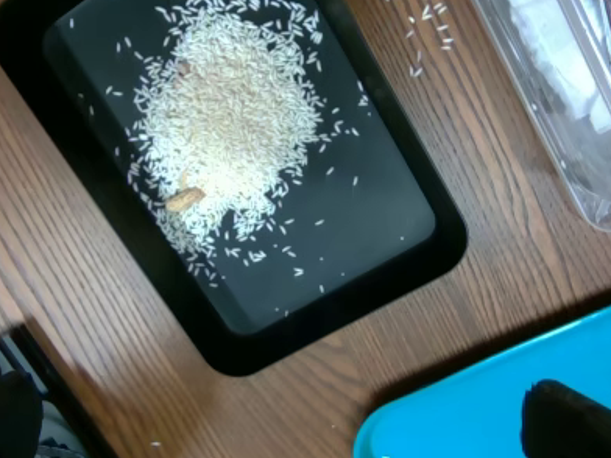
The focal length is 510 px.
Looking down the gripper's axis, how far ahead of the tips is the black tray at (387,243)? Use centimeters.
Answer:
About 23.5 centimeters, forward only.
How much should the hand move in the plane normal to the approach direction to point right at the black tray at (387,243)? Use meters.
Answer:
It's 0.070 meters to the right and 0.094 meters down.
